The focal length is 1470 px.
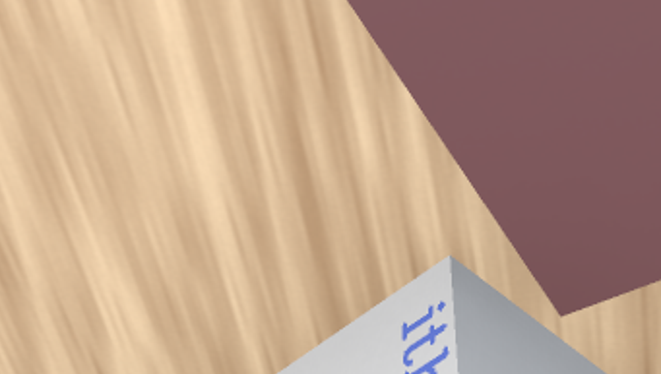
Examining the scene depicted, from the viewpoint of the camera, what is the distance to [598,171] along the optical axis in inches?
5.86

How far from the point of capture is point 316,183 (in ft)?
0.514

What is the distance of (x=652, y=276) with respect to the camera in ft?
0.520

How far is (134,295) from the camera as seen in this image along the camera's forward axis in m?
0.168

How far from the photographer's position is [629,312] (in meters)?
0.169

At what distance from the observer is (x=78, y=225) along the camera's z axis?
16.1 centimetres

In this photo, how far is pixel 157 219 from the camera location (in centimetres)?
16.1
